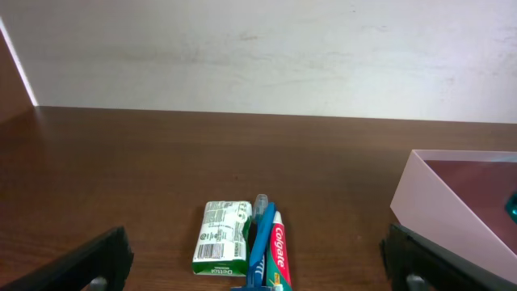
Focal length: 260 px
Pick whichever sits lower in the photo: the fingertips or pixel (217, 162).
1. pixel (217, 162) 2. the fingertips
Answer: 2
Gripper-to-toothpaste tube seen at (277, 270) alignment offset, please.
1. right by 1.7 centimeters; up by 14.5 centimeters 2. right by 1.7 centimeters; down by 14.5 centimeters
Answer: 2
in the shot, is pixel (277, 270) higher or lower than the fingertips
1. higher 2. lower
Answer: 2
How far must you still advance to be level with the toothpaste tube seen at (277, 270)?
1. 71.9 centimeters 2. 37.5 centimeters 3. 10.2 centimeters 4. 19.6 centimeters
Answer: 3
